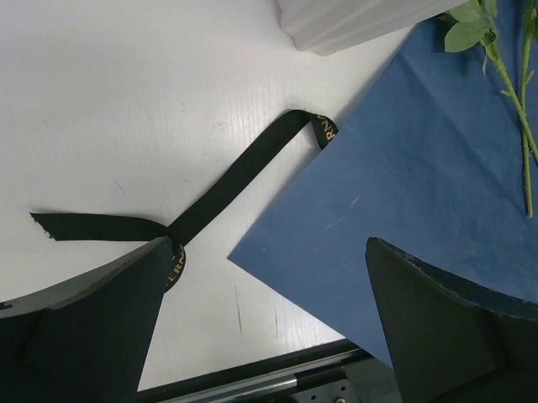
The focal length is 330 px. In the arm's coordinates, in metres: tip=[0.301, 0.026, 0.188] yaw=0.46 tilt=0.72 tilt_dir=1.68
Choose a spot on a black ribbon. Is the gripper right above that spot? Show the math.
Black ribbon: at (64, 226)
Going straight down, the gripper lands at: (217, 187)
Error right in the image ≈ -0.131 m
Error up in the image ≈ -0.029 m
Image right, in the arm's axes = (cos(yaw), sin(yaw)) = (cos(0.46), sin(0.46)) = (0.896, 0.444)
Image up, in the arm's axes = (-sin(yaw), cos(yaw)) = (-0.444, 0.896)
Move = error right * image right + error up * image up = -0.131 * (0.896, 0.444) + (-0.029) * (-0.444, 0.896) = (-0.105, -0.084) m
New position = tip + move = (0.301, 0.026) + (-0.105, -0.084) = (0.196, -0.058) m
Length of the move = sqrt((-0.105)^2 + (-0.084)^2) = 0.134 m
Lined up (within 0.02 m)? 0.134 >= 0.02, so no
